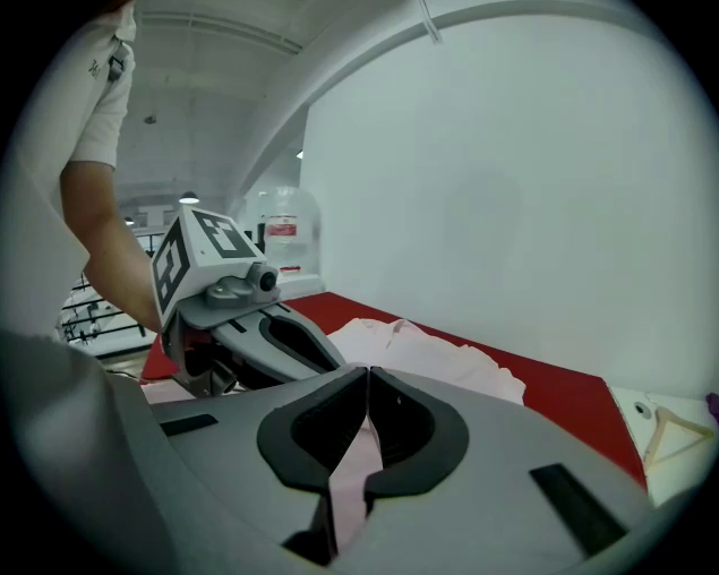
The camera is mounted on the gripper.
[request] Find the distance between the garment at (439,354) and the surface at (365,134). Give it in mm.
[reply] 920 mm.
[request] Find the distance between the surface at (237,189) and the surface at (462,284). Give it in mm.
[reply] 4074 mm.
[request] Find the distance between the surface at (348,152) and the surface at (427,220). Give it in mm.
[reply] 563 mm.
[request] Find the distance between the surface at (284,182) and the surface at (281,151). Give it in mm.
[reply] 2377 mm.
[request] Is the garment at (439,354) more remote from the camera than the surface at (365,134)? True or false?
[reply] False.
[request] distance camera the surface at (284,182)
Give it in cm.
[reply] 366.2 cm.
